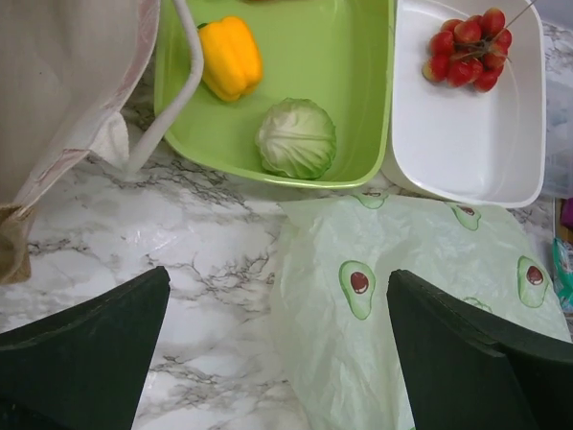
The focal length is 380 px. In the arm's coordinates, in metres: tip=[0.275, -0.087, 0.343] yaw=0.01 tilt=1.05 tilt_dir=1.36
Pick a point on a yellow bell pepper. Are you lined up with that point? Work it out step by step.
Yellow bell pepper: at (232, 59)
Where the gripper would land if it went straight down: (195, 283)
Offset right in the image ≈ 0.026 m
Offset up in the image ≈ 0.253 m
Image right, in the arm's axes = (cos(yaw), sin(yaw)) = (cos(0.01), sin(0.01)) = (1.000, 0.010)
Image up, in the arm's axes = (-sin(yaw), cos(yaw)) = (-0.010, 1.000)
Move = offset right × image right + offset up × image up = 0.026 × (1.000, 0.010) + 0.253 × (-0.010, 1.000) = (0.023, 0.253) m
Goal = tip + move = (0.275, -0.087) + (0.023, 0.253) = (0.298, 0.166) m
Length of the move = √(0.023² + 0.253²) = 0.254 m
Lined up (within 0.02 m)? 0.254 ≥ 0.02, so no
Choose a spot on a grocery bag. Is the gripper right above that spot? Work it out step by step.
Grocery bag: at (341, 246)
Where the gripper would land if it went straight down: (195, 283)
Offset right in the image ≈ 0.129 m
Offset up in the image ≈ 0.036 m
Image right, in the arm's axes = (cos(yaw), sin(yaw)) = (cos(0.01), sin(0.01)) = (1.000, 0.010)
Image up, in the arm's axes = (-sin(yaw), cos(yaw)) = (-0.010, 1.000)
Move = offset right × image right + offset up × image up = 0.129 × (1.000, 0.010) + 0.036 × (-0.010, 1.000) = (0.129, 0.037) m
Goal = tip + move = (0.275, -0.087) + (0.129, 0.037) = (0.404, -0.050) m
Length of the move = √(0.129² + 0.037²) = 0.134 m
Lined up (within 0.02 m)? 0.134 ≥ 0.02, so no
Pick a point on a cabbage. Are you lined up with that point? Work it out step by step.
Cabbage: at (296, 135)
Where the gripper would land if it went straight down: (195, 283)
Offset right in the image ≈ 0.098 m
Offset up in the image ≈ 0.164 m
Image right, in the arm's axes = (cos(yaw), sin(yaw)) = (cos(0.01), sin(0.01)) = (1.000, 0.010)
Image up, in the arm's axes = (-sin(yaw), cos(yaw)) = (-0.010, 1.000)
Move = offset right × image right + offset up × image up = 0.098 × (1.000, 0.010) + 0.164 × (-0.010, 1.000) = (0.096, 0.165) m
Goal = tip + move = (0.275, -0.087) + (0.096, 0.165) = (0.371, 0.078) m
Length of the move = √(0.096² + 0.165²) = 0.191 m
Lined up (within 0.02 m)? 0.191 ≥ 0.02, so no
